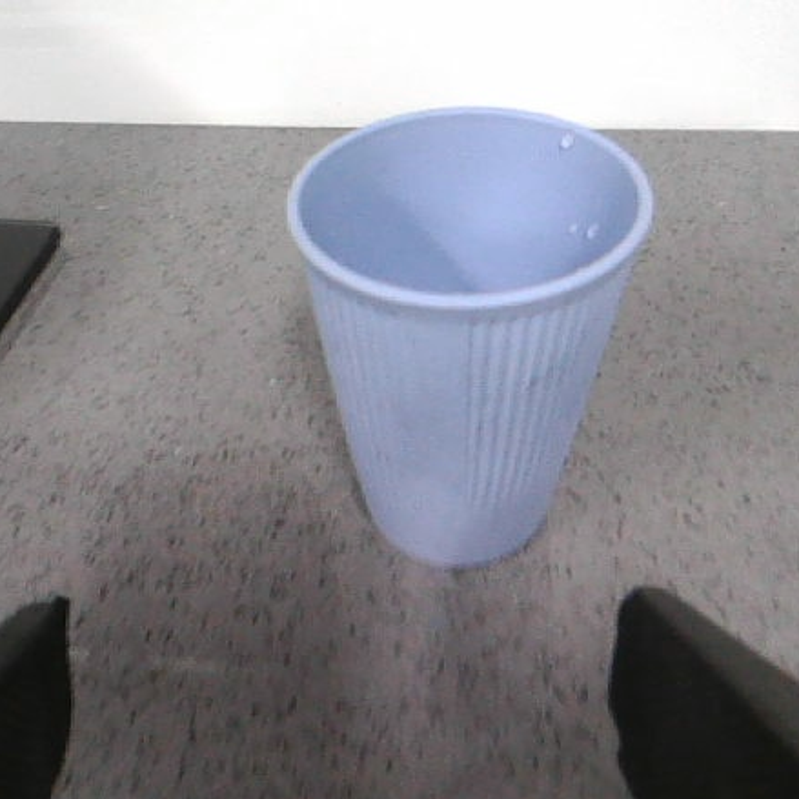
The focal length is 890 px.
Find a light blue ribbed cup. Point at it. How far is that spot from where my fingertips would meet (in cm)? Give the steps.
Where the fingertips would meet: at (354, 659), depth ~ 11.7 cm
Light blue ribbed cup: at (470, 241), depth ~ 25.6 cm
Ahead = object depth - fingertip depth = 25.6 - 11.7 = 13.9 cm
Right of the fingertips ~ 3.4 cm
Down from the fingertips ~ -8.3 cm
Distance = sqrt(ahead**2 + right**2 + down**2) = sqrt(13.9**2 + 3.4**2 + (-8.3)**2) = 16.5 cm
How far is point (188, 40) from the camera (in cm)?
44.9
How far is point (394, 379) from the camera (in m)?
0.207
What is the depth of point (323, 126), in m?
0.472
